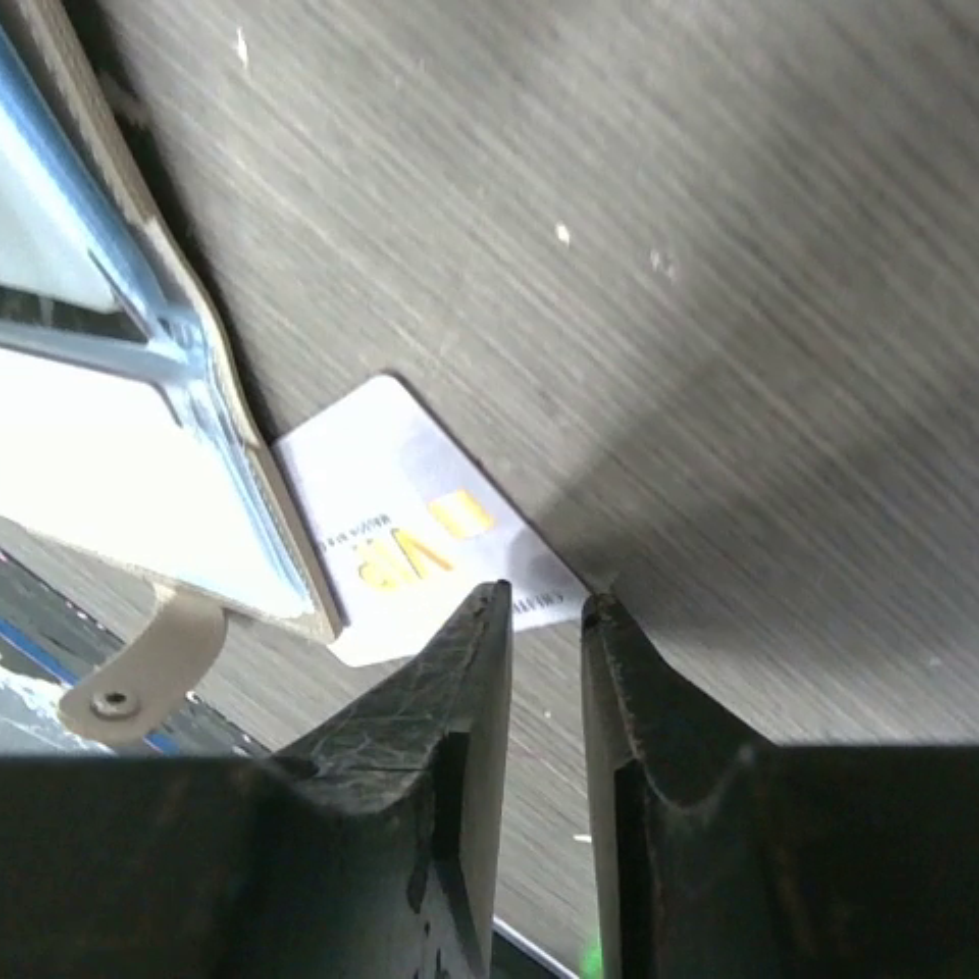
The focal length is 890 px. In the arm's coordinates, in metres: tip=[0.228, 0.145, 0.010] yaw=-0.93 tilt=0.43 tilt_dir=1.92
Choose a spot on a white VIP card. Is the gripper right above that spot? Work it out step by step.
White VIP card: at (417, 531)
Going straight down, the gripper lands at: (554, 587)
Gap right in the image ≈ -0.028 m
Gap up in the image ≈ 0.002 m
Image right, in the arm's axes = (cos(yaw), sin(yaw)) = (cos(-0.93), sin(-0.93)) = (0.598, -0.802)
Image up, in the arm's axes = (-sin(yaw), cos(yaw)) = (0.802, 0.598)
Move = gap right * image right + gap up * image up = -0.028 * (0.598, -0.802) + 0.002 * (0.802, 0.598) = (-0.015, 0.024) m
Target = tip + move = (0.228, 0.145) + (-0.015, 0.024) = (0.213, 0.169) m
Distance to move = sqrt((-0.015)^2 + 0.024^2) = 0.028 m
Lined up (within 0.02 m)? 0.028 >= 0.02, so no
